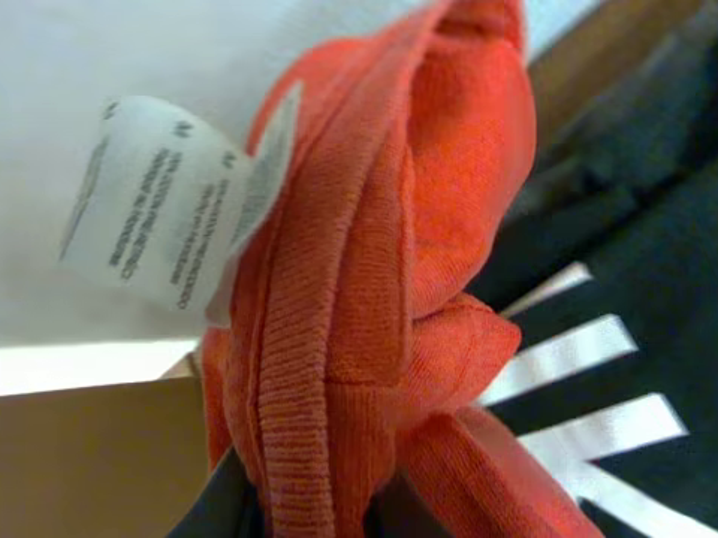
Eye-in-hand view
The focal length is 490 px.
**Question:** What distance is the point at <615, 271> from the camera at? Reply in plain English.
**Answer:** The range from the camera to the point at <615, 271> is 7.8 inches.

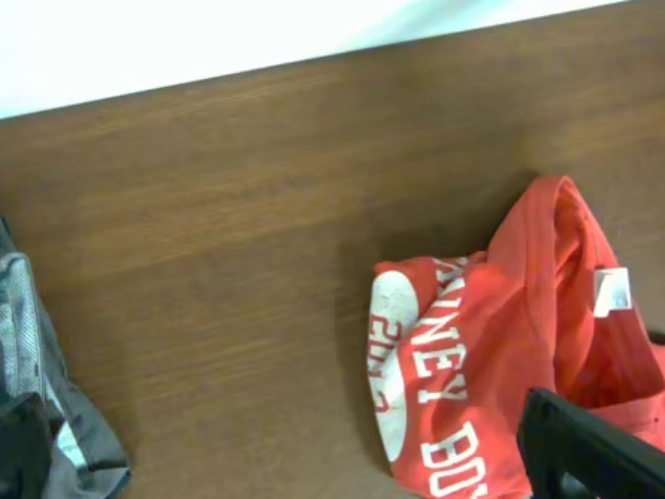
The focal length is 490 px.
**Question:** What distance is the point at <359, 44> from the camera at? Reply in plain English.
**Answer:** The range from the camera to the point at <359, 44> is 17.7 inches.

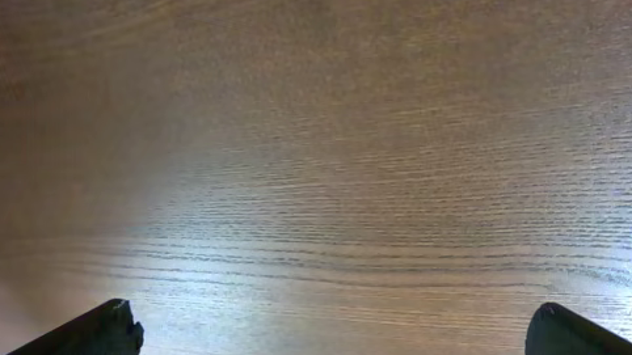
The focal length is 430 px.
**Question:** What distance is the point at <513, 39> from the camera at? Reply in plain English.
**Answer:** The range from the camera to the point at <513, 39> is 7.2 inches.

